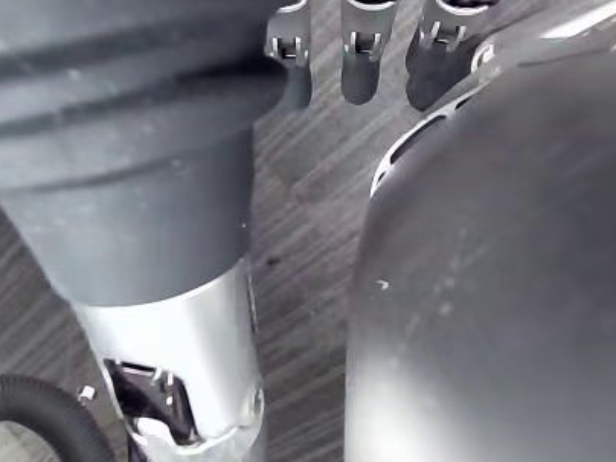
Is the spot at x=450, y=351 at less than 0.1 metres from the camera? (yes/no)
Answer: yes
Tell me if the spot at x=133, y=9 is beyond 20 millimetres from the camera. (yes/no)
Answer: yes
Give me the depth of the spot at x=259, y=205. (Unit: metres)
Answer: about 0.675 metres
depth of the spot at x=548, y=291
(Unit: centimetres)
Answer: about 6.3 centimetres
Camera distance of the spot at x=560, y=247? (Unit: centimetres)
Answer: about 6.6 centimetres
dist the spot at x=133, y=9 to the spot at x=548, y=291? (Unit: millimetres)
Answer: about 60 millimetres
